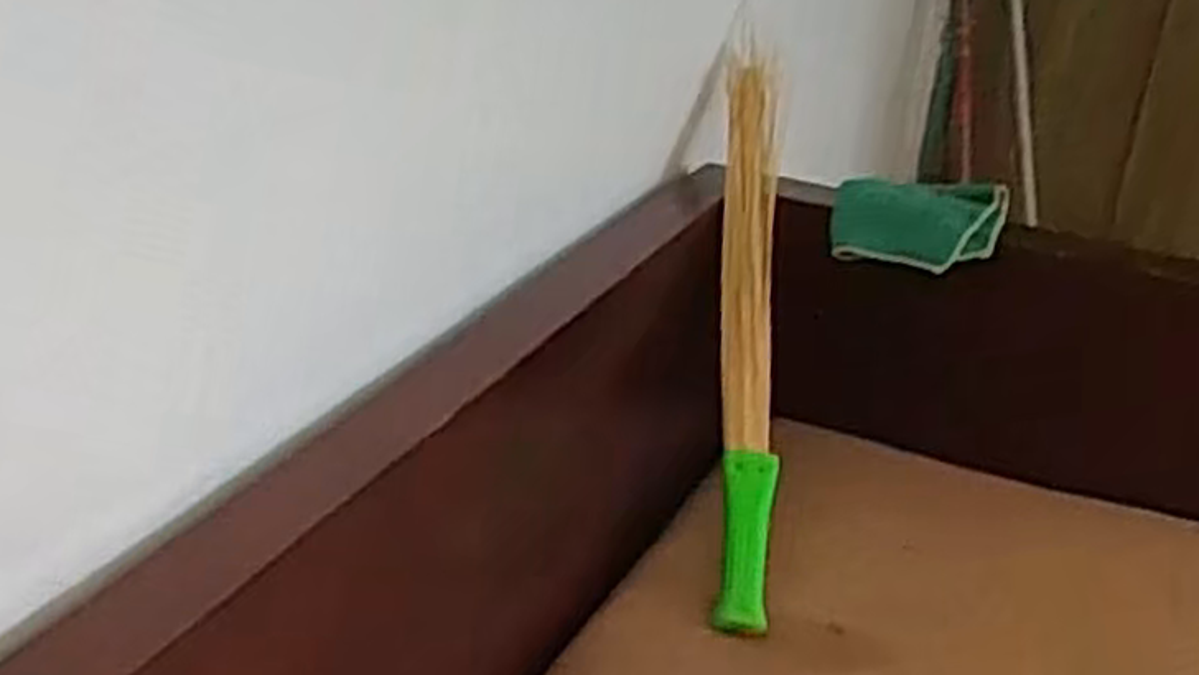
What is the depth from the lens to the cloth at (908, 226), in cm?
127.6
